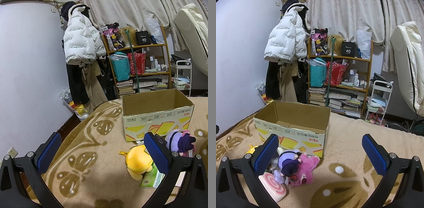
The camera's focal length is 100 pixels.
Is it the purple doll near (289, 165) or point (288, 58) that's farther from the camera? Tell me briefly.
It's point (288, 58).

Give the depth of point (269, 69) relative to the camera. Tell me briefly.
About 99.2 cm from the camera.

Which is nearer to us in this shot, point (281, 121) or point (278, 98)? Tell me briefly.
Pretty sure it's point (281, 121).

